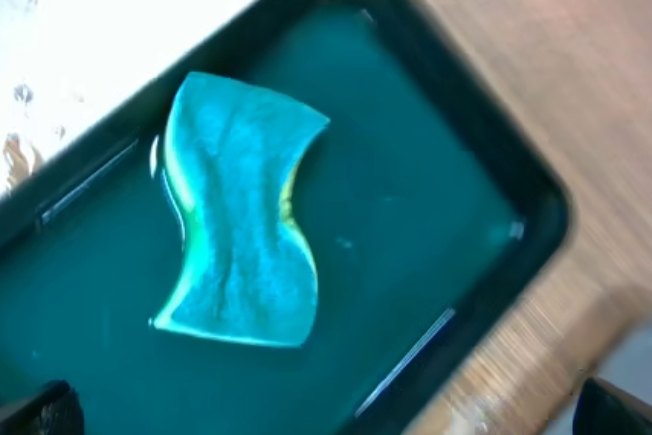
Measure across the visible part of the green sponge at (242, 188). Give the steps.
Actual size ≈ 11.2 cm
Opposite edges: (233, 343), (249, 84)
Size in pixels = √((249 - 233)² + (343 - 84)²) = 259 px
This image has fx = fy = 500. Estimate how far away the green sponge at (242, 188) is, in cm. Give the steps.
Distance from the camera = focal length × actual size / size in pixels = 500 × 11.2 / 259 = 21.6 cm
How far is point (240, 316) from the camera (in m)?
0.212
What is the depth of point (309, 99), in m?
0.259
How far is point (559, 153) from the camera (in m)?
0.304
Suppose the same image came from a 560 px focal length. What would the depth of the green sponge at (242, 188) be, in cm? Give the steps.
Distance from the camera = focal length × actual size / size in pixels = 560 × 11.2 / 259 = 24.2 cm
